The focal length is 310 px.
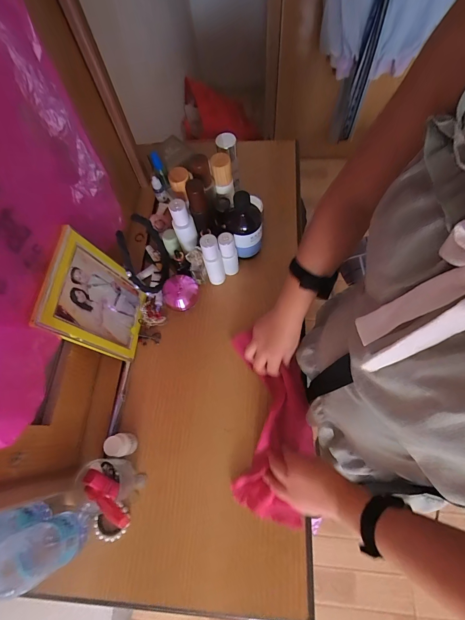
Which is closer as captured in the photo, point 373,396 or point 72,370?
point 373,396

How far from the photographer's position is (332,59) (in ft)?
3.453

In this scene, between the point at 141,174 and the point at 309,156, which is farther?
the point at 309,156

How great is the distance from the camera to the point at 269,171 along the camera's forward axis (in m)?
0.778

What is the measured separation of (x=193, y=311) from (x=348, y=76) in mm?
1092

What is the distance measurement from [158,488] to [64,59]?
2.552ft

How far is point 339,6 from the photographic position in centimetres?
92.0

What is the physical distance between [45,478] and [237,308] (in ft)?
1.433

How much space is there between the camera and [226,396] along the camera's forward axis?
624mm

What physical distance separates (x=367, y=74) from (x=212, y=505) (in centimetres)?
141.0

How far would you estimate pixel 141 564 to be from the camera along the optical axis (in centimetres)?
48.1

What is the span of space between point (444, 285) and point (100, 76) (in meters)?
0.737

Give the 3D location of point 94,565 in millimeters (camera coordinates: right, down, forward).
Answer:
(-215, 397, 478)

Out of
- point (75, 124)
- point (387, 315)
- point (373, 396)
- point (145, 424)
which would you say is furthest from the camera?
point (145, 424)

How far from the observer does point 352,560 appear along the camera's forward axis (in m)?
1.022

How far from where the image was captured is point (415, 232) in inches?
8.67

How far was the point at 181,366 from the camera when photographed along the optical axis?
63.5 centimetres

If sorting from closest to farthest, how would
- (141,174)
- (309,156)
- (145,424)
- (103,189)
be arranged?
(103,189) → (145,424) → (141,174) → (309,156)

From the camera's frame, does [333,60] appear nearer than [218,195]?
No

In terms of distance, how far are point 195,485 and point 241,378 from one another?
211mm

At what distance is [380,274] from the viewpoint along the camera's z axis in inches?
9.69

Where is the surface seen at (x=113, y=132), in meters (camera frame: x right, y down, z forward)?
(-0.271, -0.403, 0.699)

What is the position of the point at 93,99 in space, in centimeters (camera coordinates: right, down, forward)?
(-28.9, -43.6, 63.7)
